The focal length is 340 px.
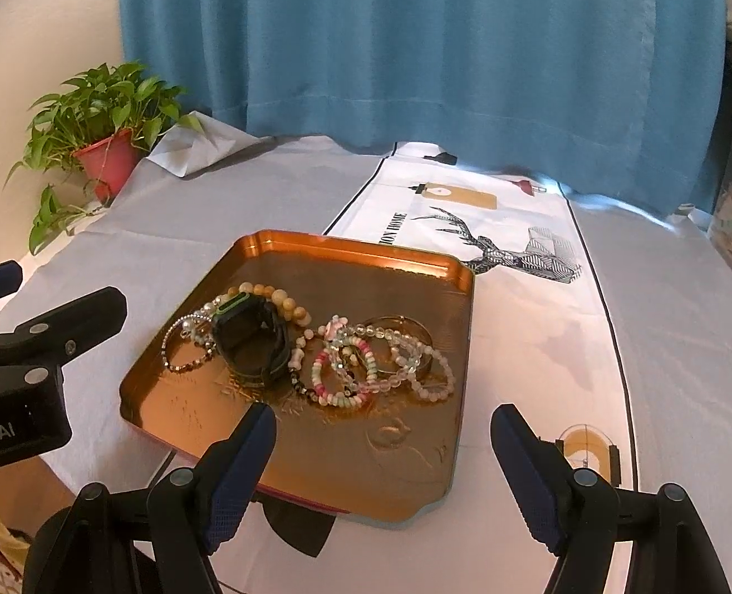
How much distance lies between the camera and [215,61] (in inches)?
20.72

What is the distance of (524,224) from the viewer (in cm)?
42.1

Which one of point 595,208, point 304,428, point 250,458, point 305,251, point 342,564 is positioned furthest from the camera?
point 595,208

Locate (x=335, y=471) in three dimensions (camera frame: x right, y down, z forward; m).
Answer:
(-0.020, 0.107, 0.190)

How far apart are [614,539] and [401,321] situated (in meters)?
0.25

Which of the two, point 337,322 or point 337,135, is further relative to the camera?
point 337,135

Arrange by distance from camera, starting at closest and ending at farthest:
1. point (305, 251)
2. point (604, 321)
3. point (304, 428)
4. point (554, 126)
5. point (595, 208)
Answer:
point (304, 428) < point (604, 321) < point (305, 251) < point (554, 126) < point (595, 208)

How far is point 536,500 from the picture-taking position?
66 millimetres

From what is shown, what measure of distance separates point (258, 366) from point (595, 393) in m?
0.27

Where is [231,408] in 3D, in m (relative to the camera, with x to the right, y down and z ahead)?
(-0.098, 0.079, 0.225)

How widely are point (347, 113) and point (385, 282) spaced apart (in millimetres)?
415

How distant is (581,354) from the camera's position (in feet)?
0.82

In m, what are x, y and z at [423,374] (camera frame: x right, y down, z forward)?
(0.042, 0.057, 0.244)

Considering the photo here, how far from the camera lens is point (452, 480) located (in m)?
0.18

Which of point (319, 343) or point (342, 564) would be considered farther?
point (319, 343)

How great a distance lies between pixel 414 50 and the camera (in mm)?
491

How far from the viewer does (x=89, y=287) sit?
34.5 centimetres

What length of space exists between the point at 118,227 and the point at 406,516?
1.945ft

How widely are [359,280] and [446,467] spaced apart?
19.5cm

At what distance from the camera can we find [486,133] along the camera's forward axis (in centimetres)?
49.1

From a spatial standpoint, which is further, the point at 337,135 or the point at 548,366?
the point at 337,135

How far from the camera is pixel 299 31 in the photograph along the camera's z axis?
0.51m

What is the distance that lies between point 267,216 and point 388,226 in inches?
6.53
